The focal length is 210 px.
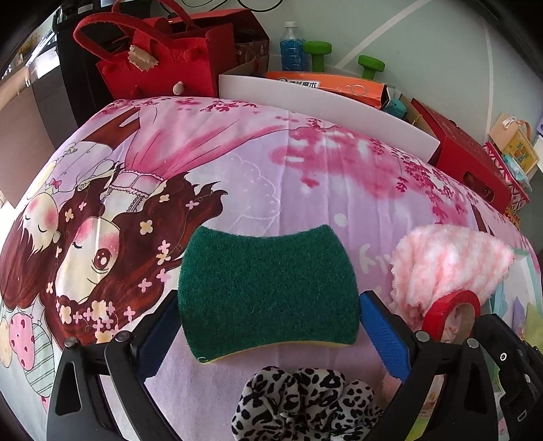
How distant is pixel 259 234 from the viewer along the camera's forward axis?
0.154m

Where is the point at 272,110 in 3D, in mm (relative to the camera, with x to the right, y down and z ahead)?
(2, -166, 283)

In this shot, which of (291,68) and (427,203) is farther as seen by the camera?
(291,68)

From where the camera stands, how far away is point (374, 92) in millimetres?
253

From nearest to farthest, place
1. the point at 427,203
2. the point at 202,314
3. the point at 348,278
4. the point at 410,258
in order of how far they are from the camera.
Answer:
1. the point at 202,314
2. the point at 348,278
3. the point at 410,258
4. the point at 427,203

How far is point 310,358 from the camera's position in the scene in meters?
0.106

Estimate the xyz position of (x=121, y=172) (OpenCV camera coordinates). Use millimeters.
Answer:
(-160, -55, 177)

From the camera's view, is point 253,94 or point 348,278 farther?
point 253,94

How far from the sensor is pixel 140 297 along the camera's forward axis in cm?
11.4

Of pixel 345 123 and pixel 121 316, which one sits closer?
pixel 121 316

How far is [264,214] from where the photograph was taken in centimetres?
16.5

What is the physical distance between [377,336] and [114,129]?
362mm

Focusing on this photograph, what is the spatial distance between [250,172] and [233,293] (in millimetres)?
126

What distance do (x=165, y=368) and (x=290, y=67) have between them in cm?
62.6

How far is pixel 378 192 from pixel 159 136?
0.861 feet

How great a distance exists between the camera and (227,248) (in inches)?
4.32

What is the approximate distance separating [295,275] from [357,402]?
79 mm

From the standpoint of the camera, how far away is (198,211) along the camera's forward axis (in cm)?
16.0

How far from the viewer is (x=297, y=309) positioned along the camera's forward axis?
97mm

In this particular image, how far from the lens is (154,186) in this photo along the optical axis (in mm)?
171

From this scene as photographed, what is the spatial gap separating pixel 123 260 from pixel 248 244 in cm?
10.1

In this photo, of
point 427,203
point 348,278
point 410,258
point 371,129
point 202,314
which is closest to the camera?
point 202,314

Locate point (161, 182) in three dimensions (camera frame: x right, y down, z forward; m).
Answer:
(-0.103, -0.037, 0.175)
